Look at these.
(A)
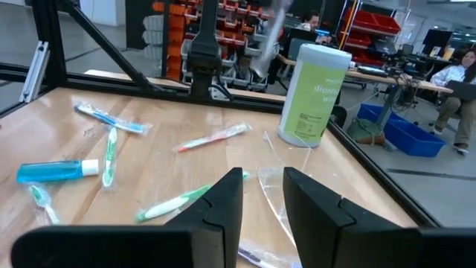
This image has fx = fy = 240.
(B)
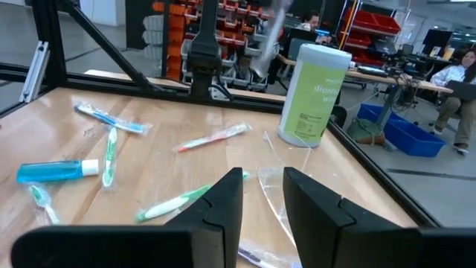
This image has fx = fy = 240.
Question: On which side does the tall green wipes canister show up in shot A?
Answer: right

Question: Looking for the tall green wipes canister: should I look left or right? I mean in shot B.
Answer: right

